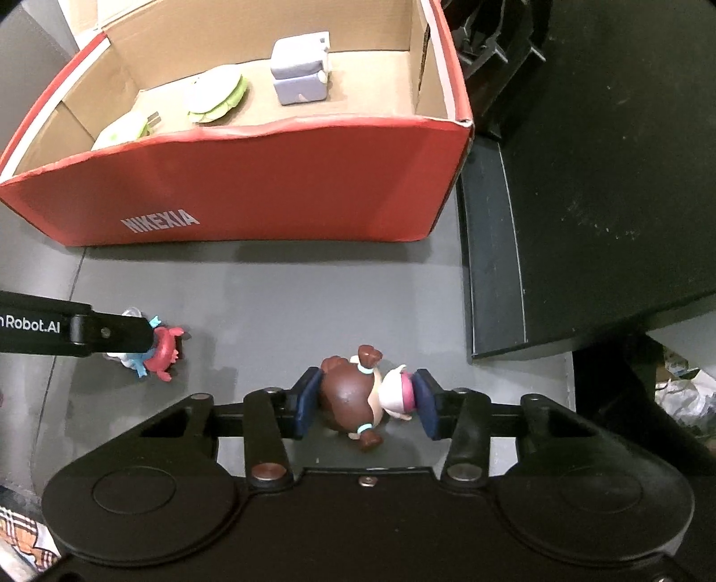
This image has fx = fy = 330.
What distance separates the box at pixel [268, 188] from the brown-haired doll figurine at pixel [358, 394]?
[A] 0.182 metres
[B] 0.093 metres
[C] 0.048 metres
[B] 0.093 metres
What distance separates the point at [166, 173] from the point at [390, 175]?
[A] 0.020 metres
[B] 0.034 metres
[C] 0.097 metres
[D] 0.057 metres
[C] 0.097 metres
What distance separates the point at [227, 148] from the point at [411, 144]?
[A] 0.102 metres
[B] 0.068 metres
[B] 0.068 metres
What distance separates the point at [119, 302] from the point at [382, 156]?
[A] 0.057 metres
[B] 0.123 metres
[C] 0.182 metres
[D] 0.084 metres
[C] 0.182 metres
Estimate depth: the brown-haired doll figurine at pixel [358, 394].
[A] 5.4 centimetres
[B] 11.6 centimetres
[B] 11.6 centimetres
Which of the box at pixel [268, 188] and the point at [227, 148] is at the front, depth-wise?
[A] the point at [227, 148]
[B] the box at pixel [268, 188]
[A] the point at [227, 148]
